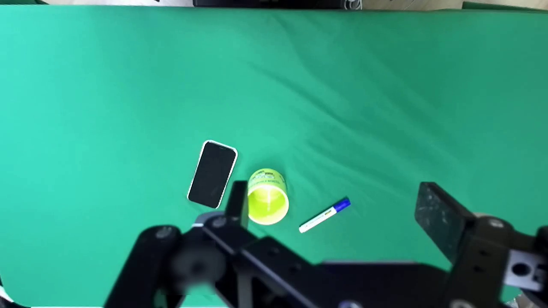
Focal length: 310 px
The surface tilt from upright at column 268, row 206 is 35°.
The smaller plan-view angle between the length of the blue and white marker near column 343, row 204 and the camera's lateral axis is 36°.
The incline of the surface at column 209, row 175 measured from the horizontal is 1°.
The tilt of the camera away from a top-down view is 18°.
